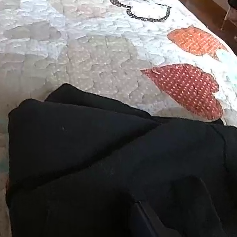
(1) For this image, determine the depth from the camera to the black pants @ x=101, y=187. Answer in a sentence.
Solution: Relative to the camera, the black pants @ x=101, y=187 sit at a depth of 12 cm.
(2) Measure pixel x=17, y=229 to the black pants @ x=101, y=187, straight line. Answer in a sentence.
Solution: Pixel x=17, y=229 and the black pants @ x=101, y=187 sit about 5 cm from each other.
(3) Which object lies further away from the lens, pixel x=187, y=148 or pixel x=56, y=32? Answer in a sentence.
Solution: Looking at pixel x=187, y=148 and pixel x=56, y=32, the one further back is pixel x=56, y=32.
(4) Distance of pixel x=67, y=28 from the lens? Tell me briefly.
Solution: In camera coordinates, pixel x=67, y=28 has a depth of 31 cm.
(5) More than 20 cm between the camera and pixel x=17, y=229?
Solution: no
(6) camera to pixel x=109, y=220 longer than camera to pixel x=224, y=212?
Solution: no
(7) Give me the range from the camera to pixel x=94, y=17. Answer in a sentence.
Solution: The estimated depth of pixel x=94, y=17 from the camera is 35 cm.
